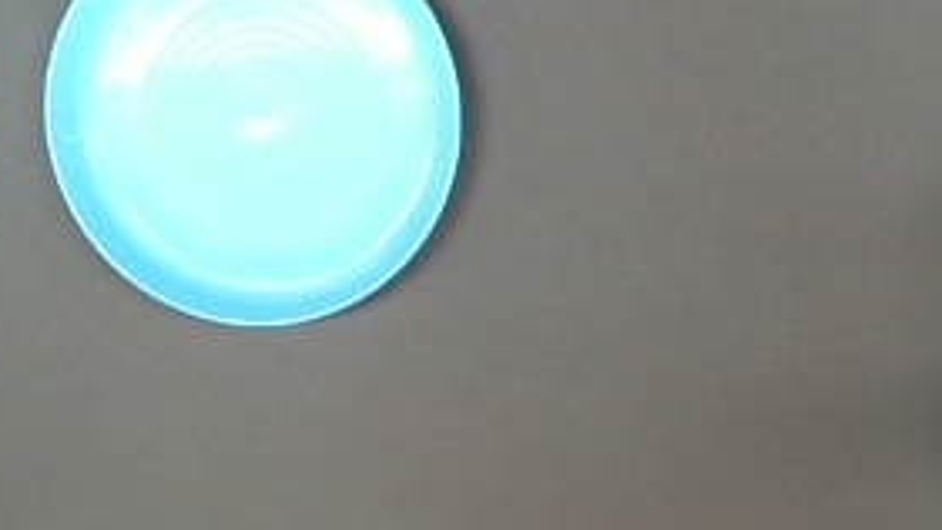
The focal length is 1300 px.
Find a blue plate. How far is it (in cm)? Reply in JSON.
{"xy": [253, 82], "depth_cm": 58.4}
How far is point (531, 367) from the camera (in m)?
0.61
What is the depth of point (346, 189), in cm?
59.0
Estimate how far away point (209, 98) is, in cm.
58.6
